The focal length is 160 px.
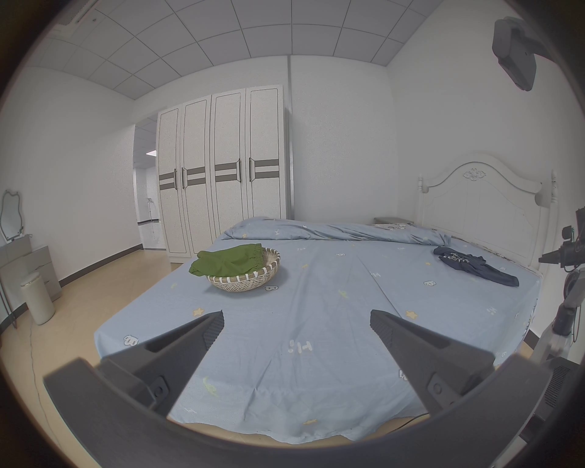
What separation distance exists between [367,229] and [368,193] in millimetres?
1213

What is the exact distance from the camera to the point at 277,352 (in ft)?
0.903

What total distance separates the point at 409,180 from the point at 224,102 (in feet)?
7.809

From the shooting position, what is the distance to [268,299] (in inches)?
17.90

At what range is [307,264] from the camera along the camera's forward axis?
0.691 m

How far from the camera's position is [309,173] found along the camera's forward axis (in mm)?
1986

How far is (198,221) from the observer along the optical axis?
1622 millimetres

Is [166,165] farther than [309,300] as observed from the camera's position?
Yes

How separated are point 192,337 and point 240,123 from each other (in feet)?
6.016

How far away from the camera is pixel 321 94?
1.707 m

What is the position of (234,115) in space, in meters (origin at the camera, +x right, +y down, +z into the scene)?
(-0.604, -1.234, 1.347)

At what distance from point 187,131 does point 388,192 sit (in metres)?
2.667

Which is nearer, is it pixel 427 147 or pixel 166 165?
pixel 427 147

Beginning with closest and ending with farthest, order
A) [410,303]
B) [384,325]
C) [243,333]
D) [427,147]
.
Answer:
[384,325] < [243,333] < [410,303] < [427,147]

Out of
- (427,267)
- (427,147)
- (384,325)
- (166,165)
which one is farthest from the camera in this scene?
(166,165)

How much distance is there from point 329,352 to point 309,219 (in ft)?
6.301

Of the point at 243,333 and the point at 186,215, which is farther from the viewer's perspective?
the point at 186,215

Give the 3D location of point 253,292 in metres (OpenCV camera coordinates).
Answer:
(-0.128, 0.188, 0.490)

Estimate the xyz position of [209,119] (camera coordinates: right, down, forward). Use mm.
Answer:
(-898, -1237, 1347)

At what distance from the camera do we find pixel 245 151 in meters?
1.448

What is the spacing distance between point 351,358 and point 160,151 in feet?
7.907

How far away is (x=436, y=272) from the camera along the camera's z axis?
52.6cm

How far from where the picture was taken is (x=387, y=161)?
1898 mm
